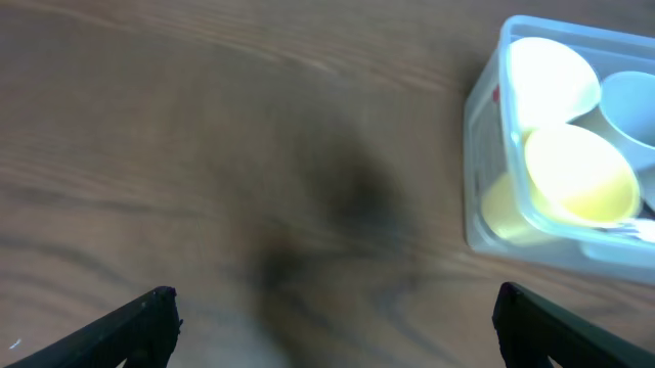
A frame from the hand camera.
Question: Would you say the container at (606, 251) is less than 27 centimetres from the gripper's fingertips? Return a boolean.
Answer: True

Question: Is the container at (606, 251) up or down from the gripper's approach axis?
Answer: Down

